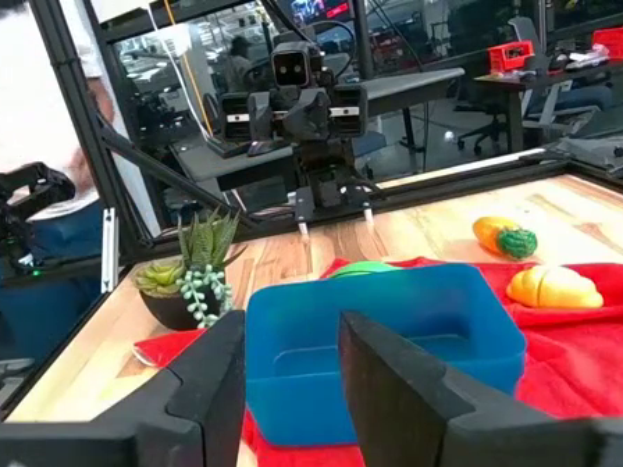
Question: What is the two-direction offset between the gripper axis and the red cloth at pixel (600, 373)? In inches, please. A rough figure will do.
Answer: Right by 9 inches, down by 5 inches.

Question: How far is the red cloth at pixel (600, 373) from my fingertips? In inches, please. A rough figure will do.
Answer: 12 inches.

